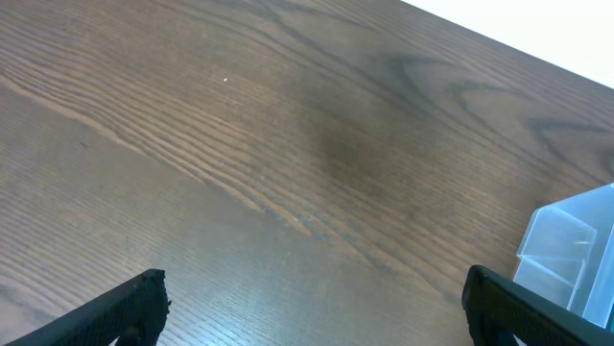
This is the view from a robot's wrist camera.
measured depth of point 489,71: 42 centimetres
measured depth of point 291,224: 36 centimetres
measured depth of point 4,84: 38 centimetres
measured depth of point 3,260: 33 centimetres
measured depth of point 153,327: 9 centimetres
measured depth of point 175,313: 33 centimetres
